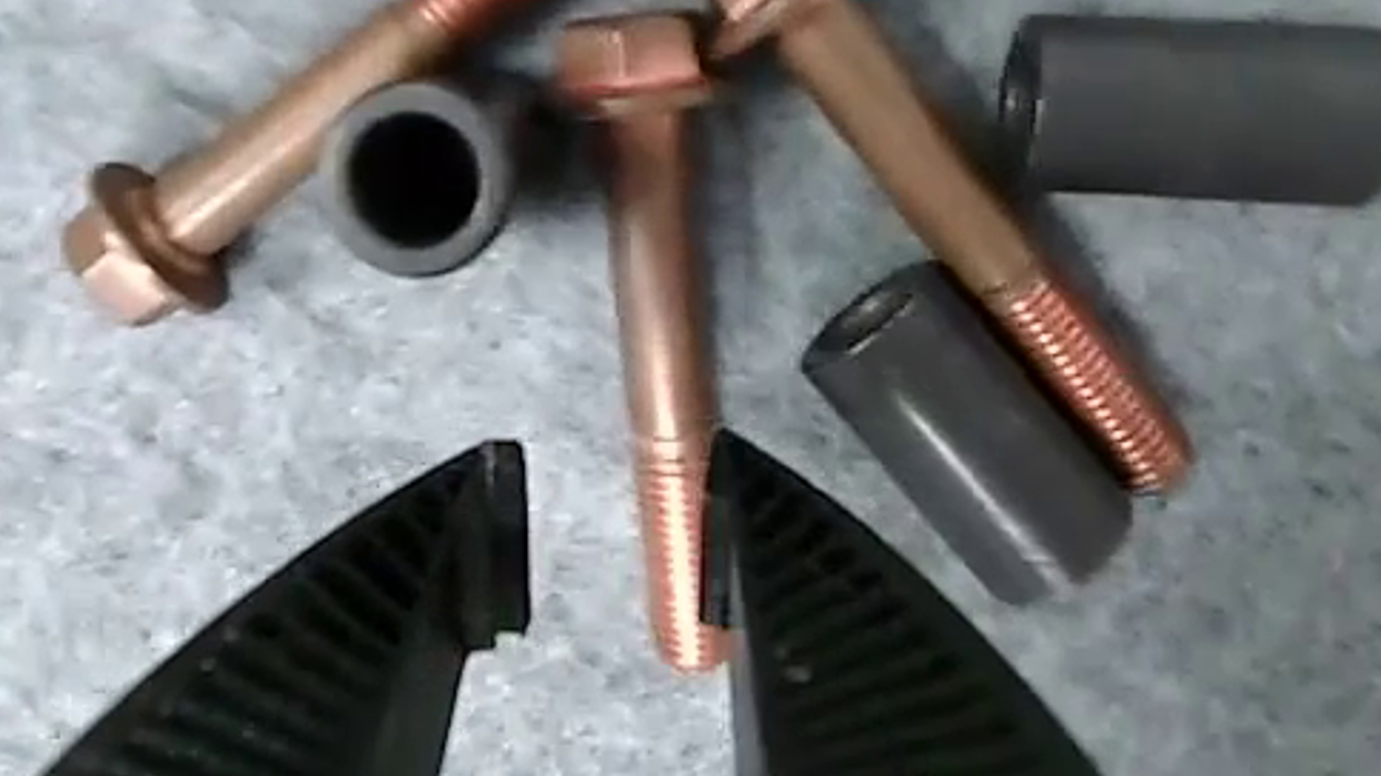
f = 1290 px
I need the width of the sleeve. Answer in a sentence.

It's about 1.9 cm across.

Please tell me the depth of the sleeve as seen from the camera. Tell me briefly.

14.1 cm, roughly.

